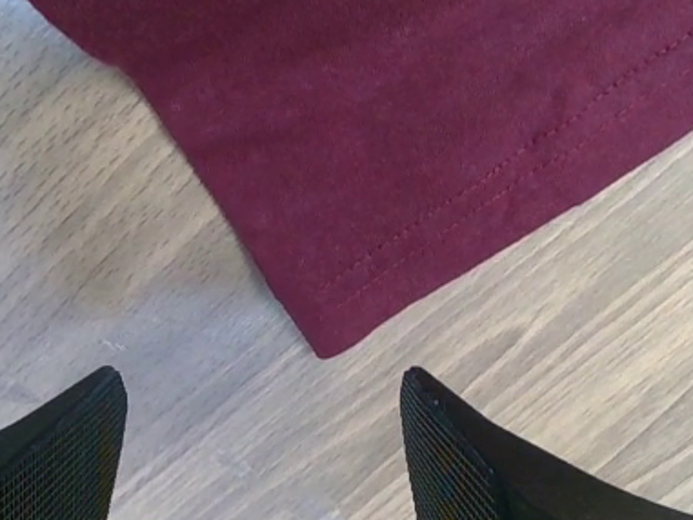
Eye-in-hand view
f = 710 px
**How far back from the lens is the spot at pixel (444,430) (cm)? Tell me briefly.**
I'd say 11.0 cm.

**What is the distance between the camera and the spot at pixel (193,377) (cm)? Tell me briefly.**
The camera is 17.6 cm from the spot at pixel (193,377).

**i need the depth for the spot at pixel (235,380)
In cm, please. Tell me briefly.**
18.0 cm, roughly.

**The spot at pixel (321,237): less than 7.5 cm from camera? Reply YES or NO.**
NO

